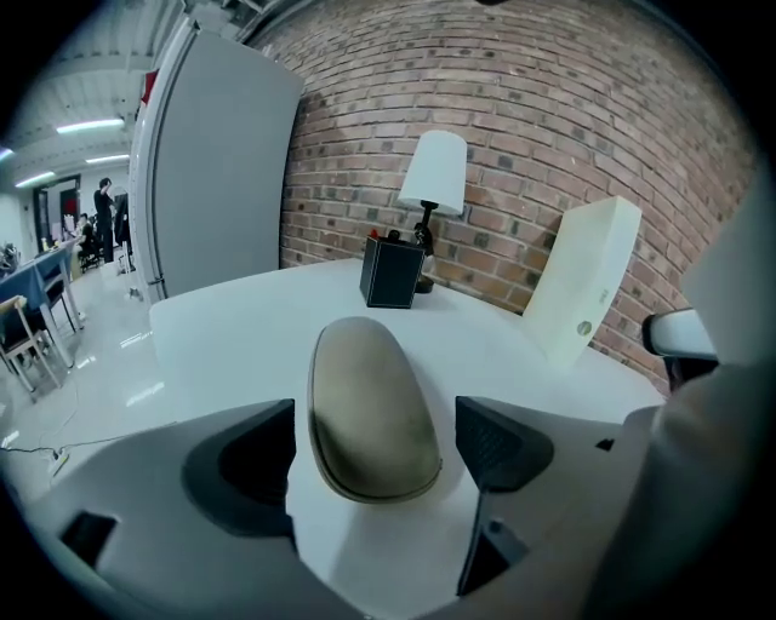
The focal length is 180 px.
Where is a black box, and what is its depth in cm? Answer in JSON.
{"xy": [392, 268], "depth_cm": 30.0}
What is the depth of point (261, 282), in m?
0.330
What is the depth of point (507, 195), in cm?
40.5
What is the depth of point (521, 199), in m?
0.390
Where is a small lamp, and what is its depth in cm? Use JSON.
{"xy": [434, 182], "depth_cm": 33.8}
